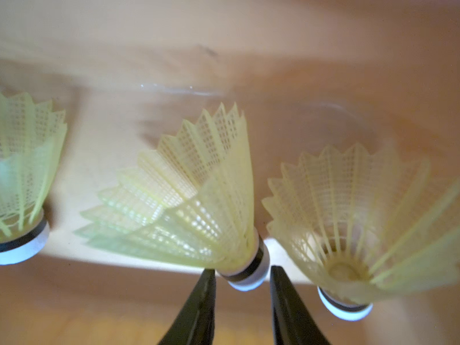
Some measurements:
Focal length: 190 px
* **the shuttlecock at 18,132 lateral offset relative to the gripper:** Left 11.7 centimetres
* **tool tip to the shuttlecock at 18,132 along axis:** 3.4 centimetres
* **in-hand camera vertical offset from the gripper axis to the shuttlecock at 18,132:** Up 5.9 centimetres
